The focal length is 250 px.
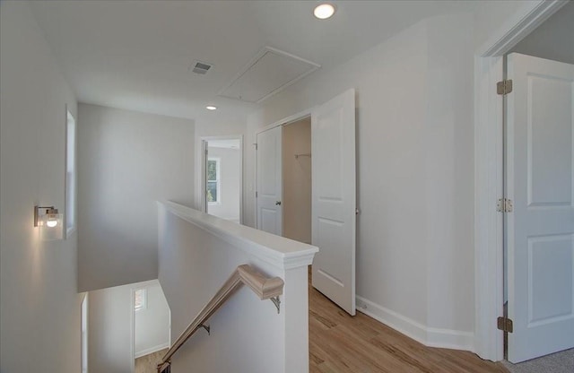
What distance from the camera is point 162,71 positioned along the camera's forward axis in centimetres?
271

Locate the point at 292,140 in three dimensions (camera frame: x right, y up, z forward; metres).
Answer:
(0.10, 0.79, 4.35)

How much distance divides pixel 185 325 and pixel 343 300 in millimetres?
1654

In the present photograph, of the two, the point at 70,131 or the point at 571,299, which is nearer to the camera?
the point at 571,299

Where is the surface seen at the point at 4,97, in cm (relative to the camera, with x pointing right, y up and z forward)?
(-149, 47, 134)

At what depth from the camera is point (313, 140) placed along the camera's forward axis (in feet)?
9.11

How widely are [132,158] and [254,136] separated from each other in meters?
2.00

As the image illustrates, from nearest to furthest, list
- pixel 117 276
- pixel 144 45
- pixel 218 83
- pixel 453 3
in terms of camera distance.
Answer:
pixel 453 3
pixel 144 45
pixel 218 83
pixel 117 276

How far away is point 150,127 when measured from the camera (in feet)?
14.0

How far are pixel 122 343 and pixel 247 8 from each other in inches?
244

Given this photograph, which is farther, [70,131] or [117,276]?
[117,276]

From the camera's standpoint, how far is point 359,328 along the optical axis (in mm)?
2018

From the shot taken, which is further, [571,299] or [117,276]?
[117,276]

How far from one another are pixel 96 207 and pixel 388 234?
162 inches

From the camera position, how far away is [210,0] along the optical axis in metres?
1.68

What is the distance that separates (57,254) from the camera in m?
2.58

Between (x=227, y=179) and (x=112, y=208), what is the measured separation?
4044 millimetres

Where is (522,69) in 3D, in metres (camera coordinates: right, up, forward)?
(1.51, 0.75, 1.63)

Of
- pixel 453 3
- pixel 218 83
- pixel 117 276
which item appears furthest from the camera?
pixel 117 276

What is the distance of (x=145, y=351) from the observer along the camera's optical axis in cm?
576

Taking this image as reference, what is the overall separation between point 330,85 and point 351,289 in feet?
6.60

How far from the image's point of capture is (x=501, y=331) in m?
1.64

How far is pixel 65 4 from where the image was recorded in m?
1.70
